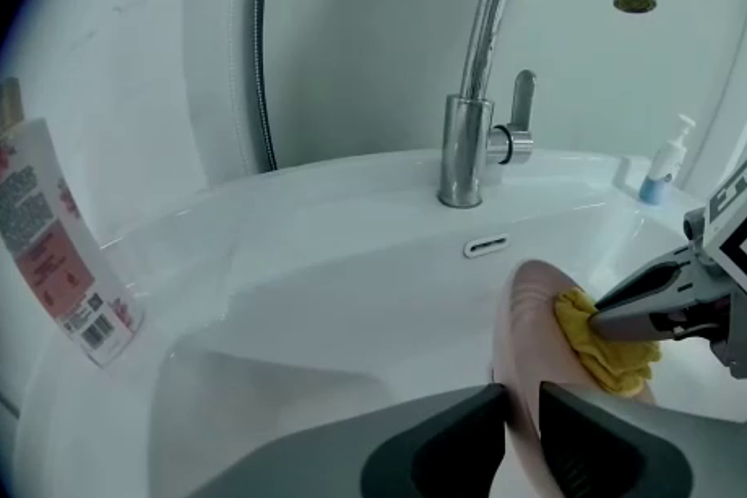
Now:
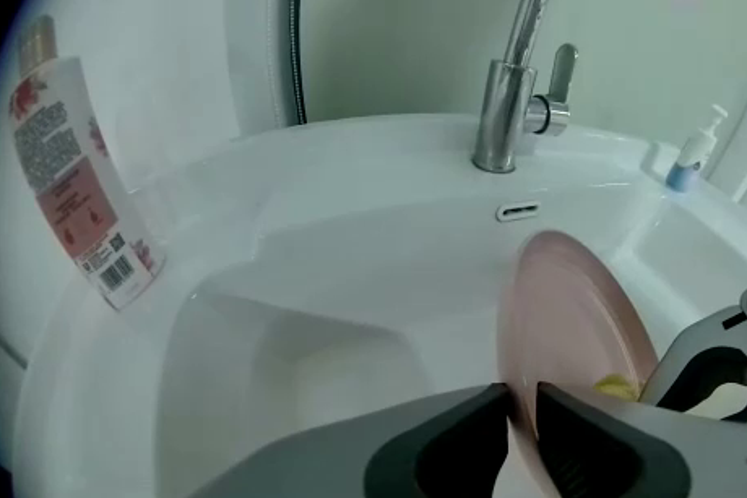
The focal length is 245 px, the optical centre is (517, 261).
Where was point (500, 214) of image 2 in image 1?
[468, 251]
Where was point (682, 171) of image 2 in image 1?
[654, 184]
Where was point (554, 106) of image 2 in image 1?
[516, 135]
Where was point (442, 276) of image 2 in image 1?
[416, 317]
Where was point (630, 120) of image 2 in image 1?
[600, 137]
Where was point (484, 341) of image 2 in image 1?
[465, 378]
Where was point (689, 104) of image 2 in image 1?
[657, 115]
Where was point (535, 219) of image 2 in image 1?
[504, 252]
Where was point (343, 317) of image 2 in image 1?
[320, 365]
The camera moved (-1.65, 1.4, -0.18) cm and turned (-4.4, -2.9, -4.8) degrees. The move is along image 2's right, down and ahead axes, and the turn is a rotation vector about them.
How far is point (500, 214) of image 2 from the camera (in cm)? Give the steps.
Same point in image 1: (468, 251)
Lens distortion: small
Without the rotation = (468, 251) rotated by (4.4, 2.9, 4.8) degrees = (482, 229)
Parallax in x = 482 − 500 = -18 px
Pixels from centre = 482 − 517 = -35 px
Depth = (focal length × move right − pixels from centre × move ahead) ÷ parallax = (245 × (-1.65) − (-35) × (-0.18)) ÷ (-18) = (-404.25 − 6.3) ÷ (-18) = -410.55 ÷ (-18) = 22.8 cm
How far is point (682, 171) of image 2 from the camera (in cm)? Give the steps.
Same point in image 1: (654, 184)
Lens distortion: too large to triangulate
Depth ≈ 38.1 cm
